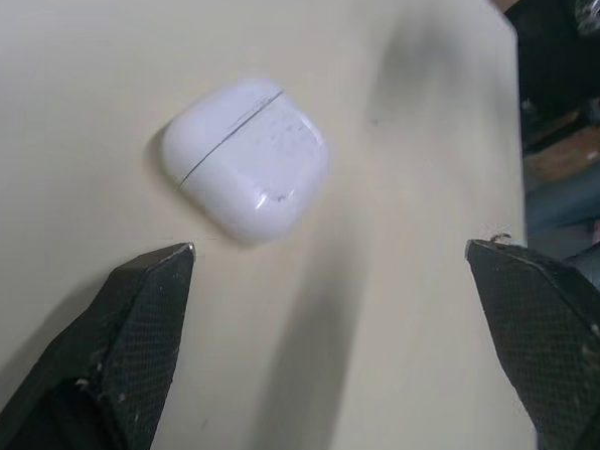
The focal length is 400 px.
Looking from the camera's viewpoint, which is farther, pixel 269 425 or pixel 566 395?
pixel 269 425

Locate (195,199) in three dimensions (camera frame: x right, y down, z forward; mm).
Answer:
(-27, -7, 105)

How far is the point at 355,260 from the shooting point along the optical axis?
0.450 ft

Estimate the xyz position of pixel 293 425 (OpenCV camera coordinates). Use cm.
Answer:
(-0.2, 5.2, 10.2)

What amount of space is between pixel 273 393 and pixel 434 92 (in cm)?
22.1

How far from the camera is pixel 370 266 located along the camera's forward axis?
0.140 m

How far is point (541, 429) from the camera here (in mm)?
69

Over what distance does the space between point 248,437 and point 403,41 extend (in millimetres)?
250

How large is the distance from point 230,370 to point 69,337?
4.4 cm

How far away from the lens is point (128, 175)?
0.100 meters

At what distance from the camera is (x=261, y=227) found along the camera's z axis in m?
0.104

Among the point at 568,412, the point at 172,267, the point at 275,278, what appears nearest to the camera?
the point at 568,412

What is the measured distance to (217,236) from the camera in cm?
10.9

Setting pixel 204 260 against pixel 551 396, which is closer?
pixel 551 396

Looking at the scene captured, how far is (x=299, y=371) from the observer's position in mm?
108

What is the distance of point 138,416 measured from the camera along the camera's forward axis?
0.066 meters

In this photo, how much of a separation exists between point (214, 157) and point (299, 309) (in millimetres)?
50

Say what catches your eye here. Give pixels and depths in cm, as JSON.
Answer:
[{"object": "case", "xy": [248, 157], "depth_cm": 10.4}]
